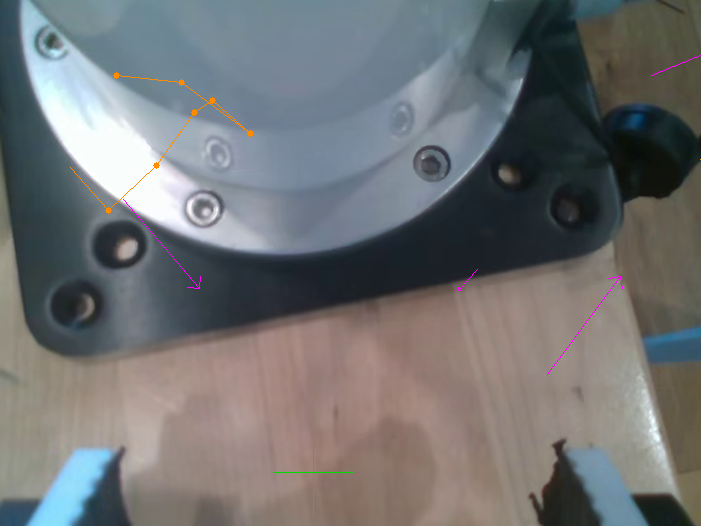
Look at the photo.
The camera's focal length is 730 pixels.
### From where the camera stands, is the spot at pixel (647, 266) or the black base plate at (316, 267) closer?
The black base plate at (316, 267).

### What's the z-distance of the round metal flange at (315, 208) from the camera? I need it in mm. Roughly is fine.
151mm.

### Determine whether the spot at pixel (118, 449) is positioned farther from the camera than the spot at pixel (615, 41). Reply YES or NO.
NO.

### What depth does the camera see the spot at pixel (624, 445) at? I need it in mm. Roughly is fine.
178mm.

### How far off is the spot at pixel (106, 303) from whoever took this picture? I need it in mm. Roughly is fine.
176mm.

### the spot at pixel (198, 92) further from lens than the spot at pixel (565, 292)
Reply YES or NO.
NO.

